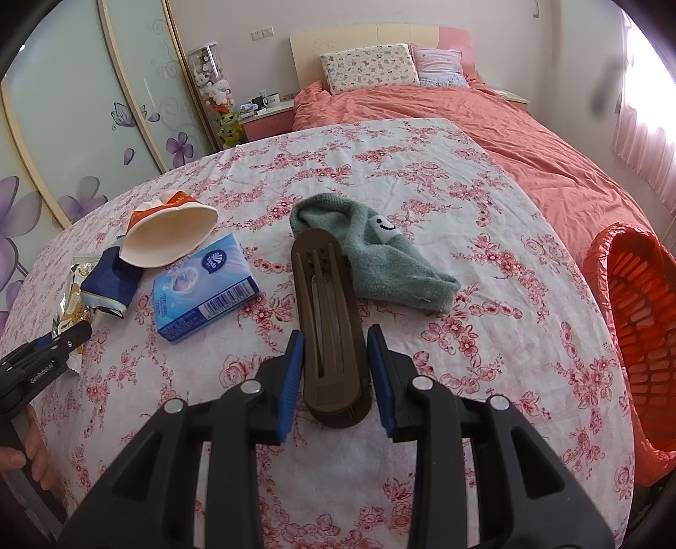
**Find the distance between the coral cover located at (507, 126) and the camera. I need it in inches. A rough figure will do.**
36

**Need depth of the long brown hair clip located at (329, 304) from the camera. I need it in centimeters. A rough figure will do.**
13

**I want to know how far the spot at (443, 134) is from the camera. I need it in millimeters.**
274

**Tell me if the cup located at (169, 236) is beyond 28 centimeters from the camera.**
no

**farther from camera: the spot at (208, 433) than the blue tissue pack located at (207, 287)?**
no

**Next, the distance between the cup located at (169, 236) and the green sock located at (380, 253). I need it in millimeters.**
169

